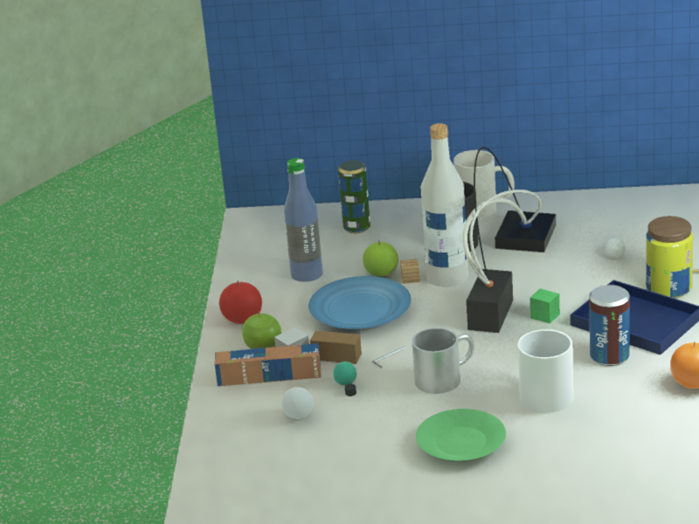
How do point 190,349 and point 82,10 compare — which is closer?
point 190,349

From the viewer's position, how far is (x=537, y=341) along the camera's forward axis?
3.029 m

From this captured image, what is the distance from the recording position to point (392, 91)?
3652 millimetres

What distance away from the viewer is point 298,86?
3654 millimetres

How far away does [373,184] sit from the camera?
12.317ft

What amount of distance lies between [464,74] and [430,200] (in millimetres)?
432

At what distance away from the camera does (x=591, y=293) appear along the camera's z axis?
3.074 meters

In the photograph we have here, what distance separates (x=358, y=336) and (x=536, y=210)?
1.646 feet

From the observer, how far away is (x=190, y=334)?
4804 mm

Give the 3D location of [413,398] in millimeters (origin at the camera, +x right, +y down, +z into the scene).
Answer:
(105, 224, 3062)

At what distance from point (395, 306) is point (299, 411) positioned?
37.7 centimetres

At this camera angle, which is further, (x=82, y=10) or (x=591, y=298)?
(x=82, y=10)

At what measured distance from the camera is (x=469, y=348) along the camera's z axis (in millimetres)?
3107

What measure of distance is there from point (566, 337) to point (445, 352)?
0.198m

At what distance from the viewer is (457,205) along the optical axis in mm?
3297

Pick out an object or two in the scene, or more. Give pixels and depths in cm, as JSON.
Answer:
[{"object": "cube", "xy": [410, 271], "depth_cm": 337.9}, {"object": "ball", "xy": [344, 373], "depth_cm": 308.7}]

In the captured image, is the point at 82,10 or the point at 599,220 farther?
the point at 82,10

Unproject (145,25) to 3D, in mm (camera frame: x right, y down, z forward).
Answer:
(-633, -734, 5794)
